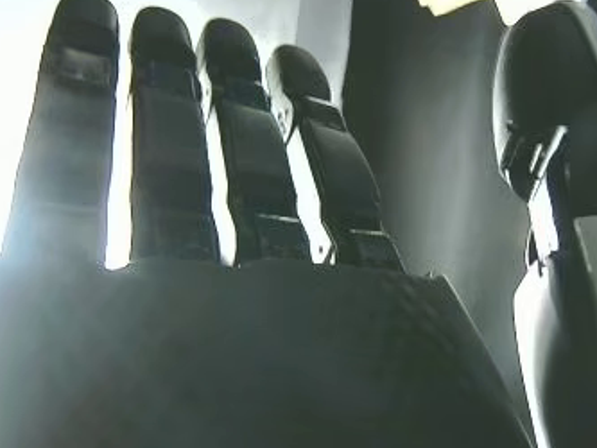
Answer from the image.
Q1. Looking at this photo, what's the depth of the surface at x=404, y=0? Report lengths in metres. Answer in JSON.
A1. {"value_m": 0.823}

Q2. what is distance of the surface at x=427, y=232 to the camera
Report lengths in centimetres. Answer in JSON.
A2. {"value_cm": 84.4}

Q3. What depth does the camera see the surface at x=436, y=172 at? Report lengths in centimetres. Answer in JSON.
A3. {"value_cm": 83.2}

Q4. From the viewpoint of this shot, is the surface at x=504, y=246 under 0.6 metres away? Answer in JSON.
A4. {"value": false}

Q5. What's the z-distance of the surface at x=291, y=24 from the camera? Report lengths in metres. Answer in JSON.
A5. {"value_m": 0.723}

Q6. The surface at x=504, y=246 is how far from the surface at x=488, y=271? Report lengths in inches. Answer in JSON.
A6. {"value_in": 1.7}

